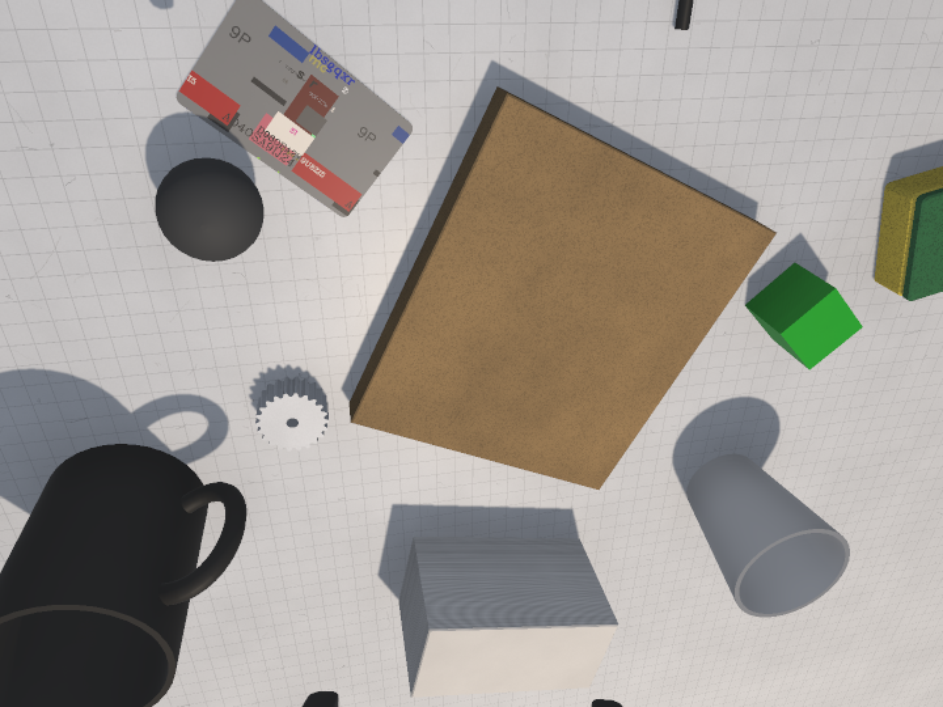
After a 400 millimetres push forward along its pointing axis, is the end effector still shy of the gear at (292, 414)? No
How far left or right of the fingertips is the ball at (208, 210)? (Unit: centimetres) 10.3 centimetres left
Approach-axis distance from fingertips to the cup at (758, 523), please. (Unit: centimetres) 23.9 centimetres
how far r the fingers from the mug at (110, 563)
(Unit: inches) 8.3 inches
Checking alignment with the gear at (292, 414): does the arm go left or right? Left
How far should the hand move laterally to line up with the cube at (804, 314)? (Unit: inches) 7.0 inches right
